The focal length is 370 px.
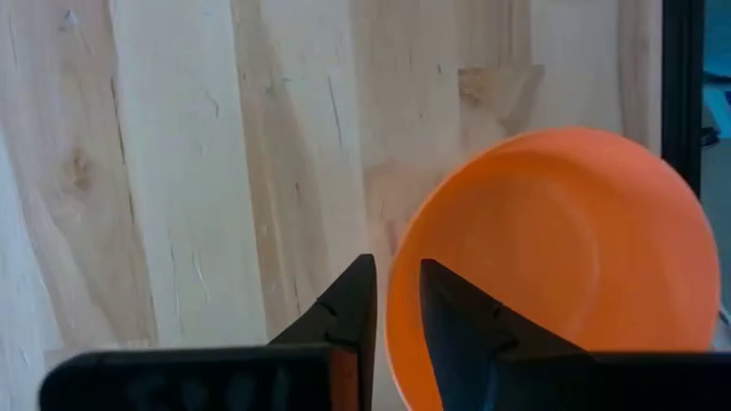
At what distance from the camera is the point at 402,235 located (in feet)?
0.521

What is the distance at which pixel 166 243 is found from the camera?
0.150 meters

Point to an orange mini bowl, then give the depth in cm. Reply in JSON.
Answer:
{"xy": [548, 251], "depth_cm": 16.2}

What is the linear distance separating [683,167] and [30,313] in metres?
0.294

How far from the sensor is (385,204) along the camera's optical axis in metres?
0.161

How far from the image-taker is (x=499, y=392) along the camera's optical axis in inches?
2.25

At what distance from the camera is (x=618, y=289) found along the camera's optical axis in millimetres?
154

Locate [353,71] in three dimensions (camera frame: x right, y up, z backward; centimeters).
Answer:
(-0.6, 5.7, -15.3)

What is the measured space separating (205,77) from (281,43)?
3.3cm

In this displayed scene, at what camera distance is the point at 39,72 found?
0.138 metres

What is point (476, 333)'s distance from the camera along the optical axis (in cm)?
6.5

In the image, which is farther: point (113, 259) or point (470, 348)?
point (113, 259)

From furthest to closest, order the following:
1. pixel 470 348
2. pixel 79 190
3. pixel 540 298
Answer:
pixel 540 298 → pixel 79 190 → pixel 470 348

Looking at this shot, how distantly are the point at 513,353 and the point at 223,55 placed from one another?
145mm

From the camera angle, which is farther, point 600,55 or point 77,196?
point 600,55

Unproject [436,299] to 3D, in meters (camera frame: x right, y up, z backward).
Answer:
(0.016, -0.021, -0.086)

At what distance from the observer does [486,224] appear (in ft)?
0.523

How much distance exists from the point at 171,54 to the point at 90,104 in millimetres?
37
